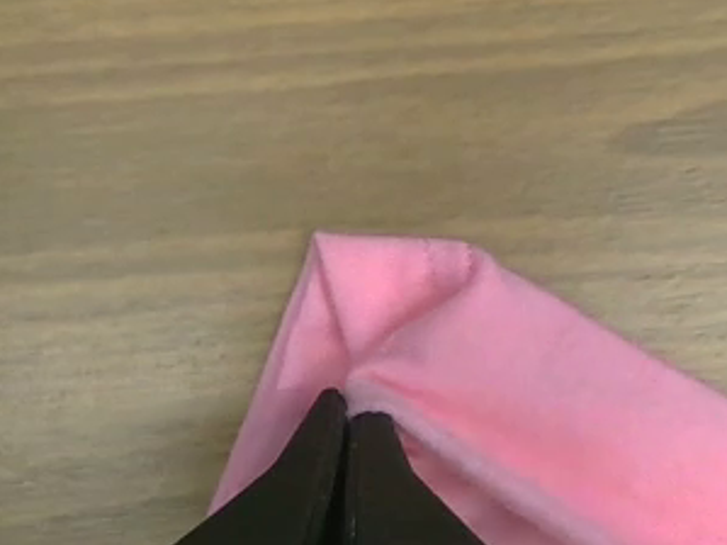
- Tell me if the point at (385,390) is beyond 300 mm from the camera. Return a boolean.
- false
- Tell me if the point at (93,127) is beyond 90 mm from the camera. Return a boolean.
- true
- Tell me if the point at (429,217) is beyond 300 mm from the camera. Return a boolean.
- false
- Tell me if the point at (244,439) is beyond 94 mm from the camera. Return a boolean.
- true
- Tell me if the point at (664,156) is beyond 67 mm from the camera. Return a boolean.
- true
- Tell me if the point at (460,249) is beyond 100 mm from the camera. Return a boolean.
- true
